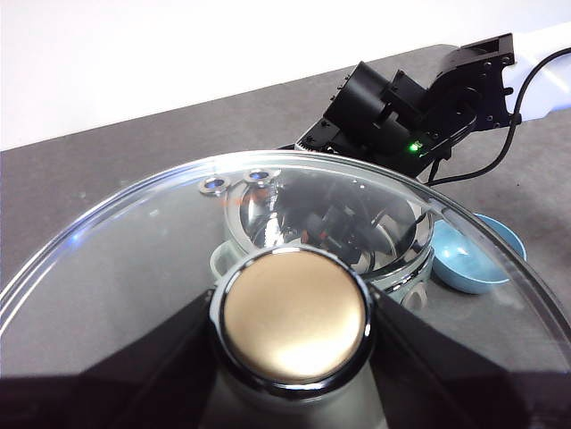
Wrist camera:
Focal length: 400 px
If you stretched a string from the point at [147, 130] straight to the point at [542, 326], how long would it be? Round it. Approx. 31 inches.
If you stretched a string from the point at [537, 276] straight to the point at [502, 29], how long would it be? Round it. Approx. 54 inches.
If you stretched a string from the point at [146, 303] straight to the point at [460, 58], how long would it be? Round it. Approx. 13 inches.
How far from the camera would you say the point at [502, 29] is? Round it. Approx. 50 inches.
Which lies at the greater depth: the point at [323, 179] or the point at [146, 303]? The point at [323, 179].
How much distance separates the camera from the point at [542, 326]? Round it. Approx. 6 inches.
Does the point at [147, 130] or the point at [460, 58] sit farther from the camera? The point at [147, 130].
